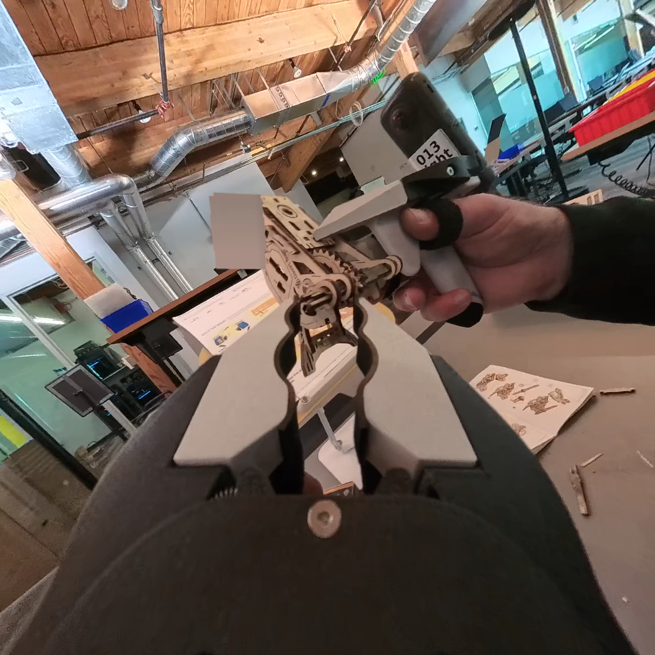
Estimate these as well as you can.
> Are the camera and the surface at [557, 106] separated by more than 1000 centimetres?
No
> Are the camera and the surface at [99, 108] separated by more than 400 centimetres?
No
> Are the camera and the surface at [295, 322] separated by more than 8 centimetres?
Yes
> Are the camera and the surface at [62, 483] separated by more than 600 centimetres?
No
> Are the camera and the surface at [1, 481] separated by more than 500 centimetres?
No
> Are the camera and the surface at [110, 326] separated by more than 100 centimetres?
Yes
